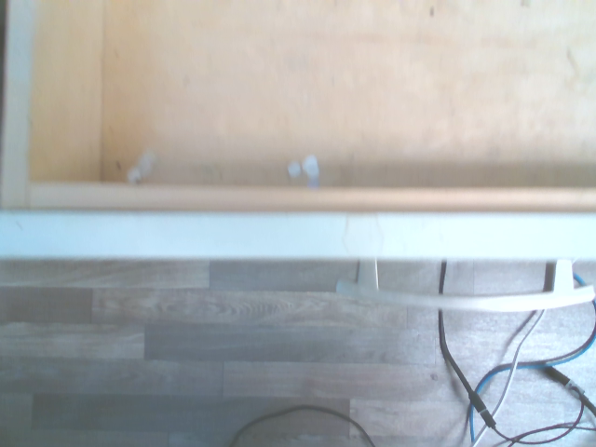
Q1. Find the depth of the handle at (465, 300). Reply in plain English.
A1. It's roughly 301 mm from the lens.

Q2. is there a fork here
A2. No

